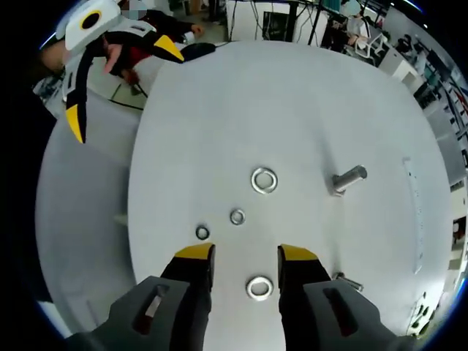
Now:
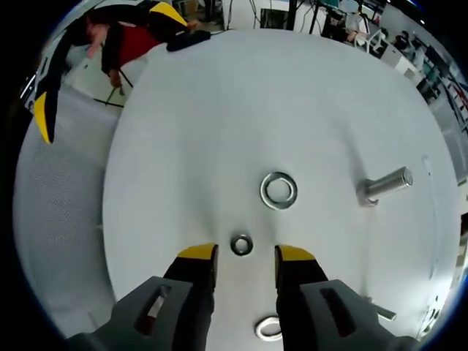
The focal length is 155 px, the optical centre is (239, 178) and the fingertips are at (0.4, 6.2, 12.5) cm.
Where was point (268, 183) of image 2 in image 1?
[257, 175]
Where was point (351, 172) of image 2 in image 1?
[322, 167]
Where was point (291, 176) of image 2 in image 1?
[274, 171]
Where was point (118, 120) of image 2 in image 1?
[138, 124]
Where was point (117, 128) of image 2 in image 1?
[138, 132]
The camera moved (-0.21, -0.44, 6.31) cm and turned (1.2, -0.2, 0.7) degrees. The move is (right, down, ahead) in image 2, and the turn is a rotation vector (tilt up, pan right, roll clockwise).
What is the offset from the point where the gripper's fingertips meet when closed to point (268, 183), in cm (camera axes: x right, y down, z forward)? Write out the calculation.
Same point in image 1: (257, 175)
Lens distortion: too large to triangulate
Depth by eye ≈ 13.5 cm
Right of the camera = (x - centre x) × depth / focal length = (268 - 239) × 13.5 / 155 = 2.5 cm
Down from the camera = (y - centre y) × depth / focal length = (183 - 178) × 13.5 / 155 = 0.4 cm
From the fingertips = (right, down, depth) - fingertips = (2.5, 0.4, 13.5) - (0.4, 6.2, 12.5) = (2.1, -5.8, 1.0) cm
Between the fingers? no
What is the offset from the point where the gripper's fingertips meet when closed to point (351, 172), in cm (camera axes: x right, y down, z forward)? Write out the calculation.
Same point in image 1: (322, 167)
Lens distortion: too large to triangulate
Depth by eye ≈ 13.7 cm
Right of the camera ≈ 12.1 cm
Down from the camera ≈ -0.7 cm
From the fingertips = (right, down, depth) - fingertips = (12.1, -0.7, 13.7) - (0.4, 6.2, 12.5) = (11.7, -6.9, 1.2) cm
Between the fingers? no
